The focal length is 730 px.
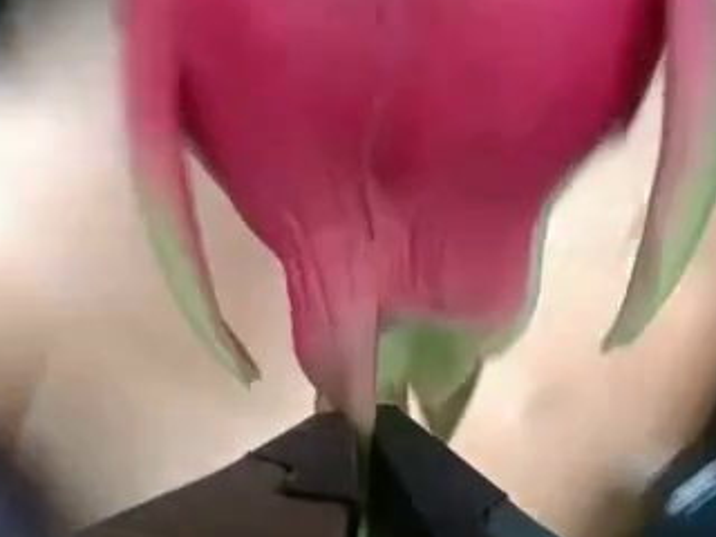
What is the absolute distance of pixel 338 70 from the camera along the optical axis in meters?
0.112

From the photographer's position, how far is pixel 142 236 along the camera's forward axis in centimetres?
18.6

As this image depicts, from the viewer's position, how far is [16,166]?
0.176 metres

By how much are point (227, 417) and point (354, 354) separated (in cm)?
9.1

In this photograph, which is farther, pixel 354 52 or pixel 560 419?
pixel 560 419

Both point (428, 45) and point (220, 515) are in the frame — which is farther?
point (428, 45)

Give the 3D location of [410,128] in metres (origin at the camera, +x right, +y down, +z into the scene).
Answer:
(0.008, -0.022, 0.116)

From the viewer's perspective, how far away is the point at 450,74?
0.378 ft

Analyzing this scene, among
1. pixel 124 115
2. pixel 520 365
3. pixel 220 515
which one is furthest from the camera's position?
pixel 520 365

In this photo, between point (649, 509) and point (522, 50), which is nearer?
point (522, 50)

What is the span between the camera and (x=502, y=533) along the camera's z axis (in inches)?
2.68

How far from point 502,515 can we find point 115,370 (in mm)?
135

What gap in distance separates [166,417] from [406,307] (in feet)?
0.310

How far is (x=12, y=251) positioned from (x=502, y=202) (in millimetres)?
123

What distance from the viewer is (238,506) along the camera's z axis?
0.061 metres

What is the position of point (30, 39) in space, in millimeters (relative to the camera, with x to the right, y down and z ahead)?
(-83, -58, 178)

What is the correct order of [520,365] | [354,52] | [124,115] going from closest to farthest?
[354,52] → [124,115] → [520,365]

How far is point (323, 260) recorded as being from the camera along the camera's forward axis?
116 mm

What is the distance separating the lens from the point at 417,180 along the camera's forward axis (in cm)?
11.8

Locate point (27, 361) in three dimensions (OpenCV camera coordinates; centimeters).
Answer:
(-8.4, 2.3, 17.5)

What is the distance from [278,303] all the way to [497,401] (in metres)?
0.074

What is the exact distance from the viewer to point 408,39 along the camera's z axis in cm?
11.3
